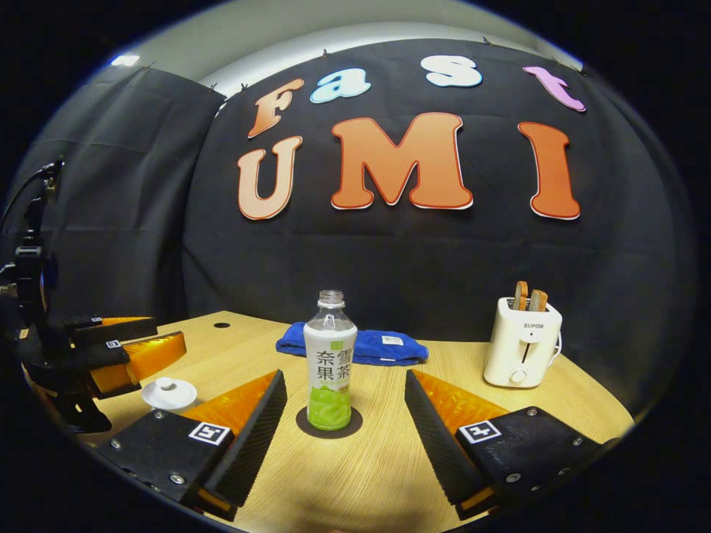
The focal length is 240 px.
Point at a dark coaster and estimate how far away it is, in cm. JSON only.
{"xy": [333, 434], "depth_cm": 22.4}
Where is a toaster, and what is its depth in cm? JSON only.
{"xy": [523, 341], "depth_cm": 26.0}
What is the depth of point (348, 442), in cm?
21.1
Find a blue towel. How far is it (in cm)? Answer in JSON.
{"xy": [379, 348], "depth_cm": 45.6}
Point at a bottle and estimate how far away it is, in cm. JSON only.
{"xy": [329, 362], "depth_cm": 21.8}
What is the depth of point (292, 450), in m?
0.190
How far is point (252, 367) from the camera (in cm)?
39.9
